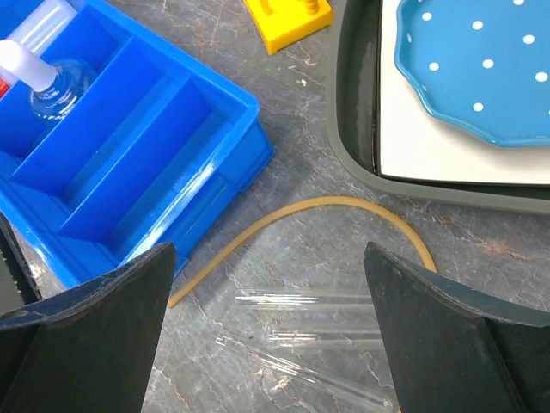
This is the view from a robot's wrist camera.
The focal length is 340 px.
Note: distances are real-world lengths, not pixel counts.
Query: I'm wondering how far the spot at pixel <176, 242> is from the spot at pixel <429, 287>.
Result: 21.1 centimetres
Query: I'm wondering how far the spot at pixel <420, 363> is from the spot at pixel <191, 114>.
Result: 29.4 centimetres
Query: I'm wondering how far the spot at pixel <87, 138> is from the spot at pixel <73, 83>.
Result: 5.4 centimetres
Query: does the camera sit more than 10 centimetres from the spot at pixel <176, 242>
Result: yes
